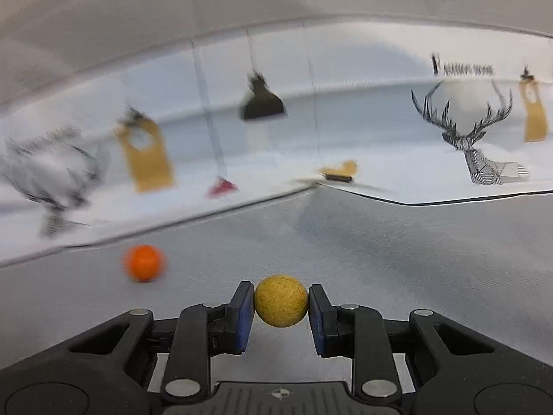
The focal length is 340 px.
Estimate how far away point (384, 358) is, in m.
0.068
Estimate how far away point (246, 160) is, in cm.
45.2
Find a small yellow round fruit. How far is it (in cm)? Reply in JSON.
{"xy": [281, 299], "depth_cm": 12.6}
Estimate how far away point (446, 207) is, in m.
0.343
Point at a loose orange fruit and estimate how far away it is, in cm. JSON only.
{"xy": [143, 263], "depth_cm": 31.2}
